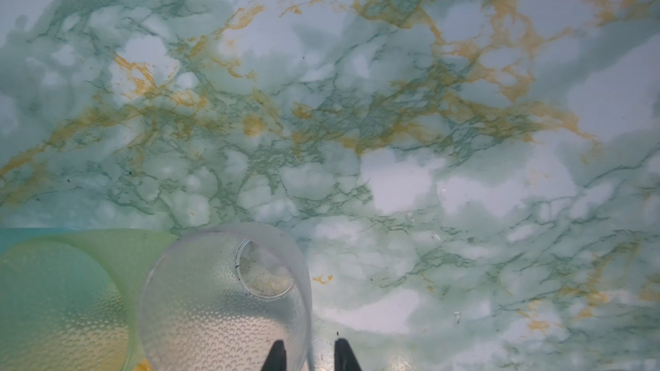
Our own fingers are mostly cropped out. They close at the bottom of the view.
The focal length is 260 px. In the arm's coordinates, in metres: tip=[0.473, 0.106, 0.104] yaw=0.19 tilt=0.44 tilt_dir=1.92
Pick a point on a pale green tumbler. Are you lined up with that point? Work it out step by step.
Pale green tumbler: pixel (72, 340)
Spot straight below the gripper: (313, 277)
Offset right in the picture ≈ -0.135 m
Offset up in the picture ≈ -0.023 m
Picture right, in the arm's axes = (cos(yaw), sin(yaw)) = (cos(0.19), sin(0.19)) = (0.982, 0.189)
Picture up, in the arm's axes = (-sin(yaw), cos(yaw)) = (-0.189, 0.982)
Move = offset right × picture right + offset up × picture up = -0.135 × (0.982, 0.189) + (-0.023) × (-0.189, 0.982) = (-0.128, -0.048) m
New position = tip + move = (0.473, 0.106) + (-0.128, -0.048) = (0.345, 0.058) m
Distance to move = √((-0.128)² + (-0.048)²) = 0.137 m
Lined up (within 0.02 m)? 0.137 ≥ 0.02, so no
